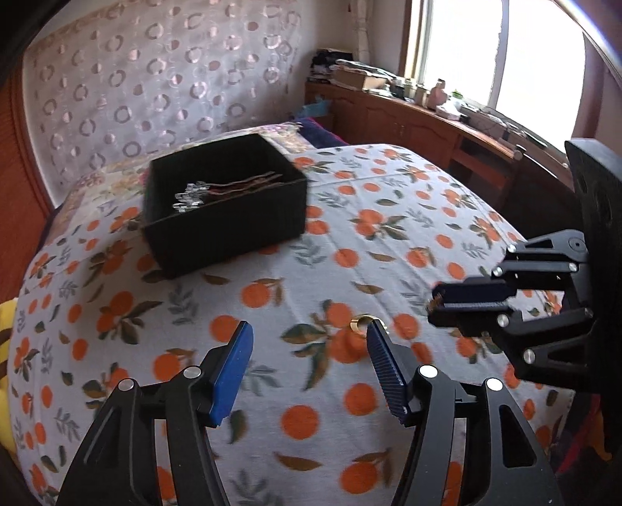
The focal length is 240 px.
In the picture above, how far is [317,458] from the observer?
9.8 cm

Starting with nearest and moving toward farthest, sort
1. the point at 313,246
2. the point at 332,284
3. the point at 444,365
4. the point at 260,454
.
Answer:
1. the point at 260,454
2. the point at 444,365
3. the point at 332,284
4. the point at 313,246

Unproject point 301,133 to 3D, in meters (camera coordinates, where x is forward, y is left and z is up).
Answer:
(1.164, 0.048, 0.715)

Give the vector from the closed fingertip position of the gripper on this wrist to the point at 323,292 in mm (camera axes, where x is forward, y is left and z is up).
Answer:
(41, -9, 15)

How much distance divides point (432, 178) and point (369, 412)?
0.335 m

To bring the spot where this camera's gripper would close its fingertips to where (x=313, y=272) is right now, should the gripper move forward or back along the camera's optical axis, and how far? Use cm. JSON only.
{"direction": "forward", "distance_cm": 5.2}

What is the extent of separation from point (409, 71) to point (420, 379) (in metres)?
2.125

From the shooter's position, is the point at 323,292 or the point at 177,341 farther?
the point at 323,292

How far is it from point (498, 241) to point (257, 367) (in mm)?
303

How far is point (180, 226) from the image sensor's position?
140 mm

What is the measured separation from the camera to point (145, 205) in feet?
0.468

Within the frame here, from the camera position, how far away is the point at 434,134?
41.39 inches

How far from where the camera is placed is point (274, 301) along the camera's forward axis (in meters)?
0.164

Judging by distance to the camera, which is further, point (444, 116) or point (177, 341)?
point (444, 116)

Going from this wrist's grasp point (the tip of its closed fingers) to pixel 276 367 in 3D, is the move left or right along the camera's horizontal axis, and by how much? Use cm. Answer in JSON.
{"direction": "left", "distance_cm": 2.0}

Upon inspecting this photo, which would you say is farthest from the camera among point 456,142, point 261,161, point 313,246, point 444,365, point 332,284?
point 456,142

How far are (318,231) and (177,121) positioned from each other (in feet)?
6.421

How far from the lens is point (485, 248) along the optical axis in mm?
220

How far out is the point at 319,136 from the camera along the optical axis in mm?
1115

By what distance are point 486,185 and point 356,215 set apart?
4.803 feet

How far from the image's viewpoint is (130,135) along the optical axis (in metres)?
1.253

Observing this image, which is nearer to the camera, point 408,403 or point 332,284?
point 408,403

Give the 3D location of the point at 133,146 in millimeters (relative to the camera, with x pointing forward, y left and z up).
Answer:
(1333, 1407, 934)

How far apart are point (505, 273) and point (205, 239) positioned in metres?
0.207

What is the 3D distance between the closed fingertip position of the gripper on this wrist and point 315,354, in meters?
0.023

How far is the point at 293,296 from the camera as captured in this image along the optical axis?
0.167 metres

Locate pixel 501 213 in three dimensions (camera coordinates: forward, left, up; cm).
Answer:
(57.8, -61.6, 16.7)
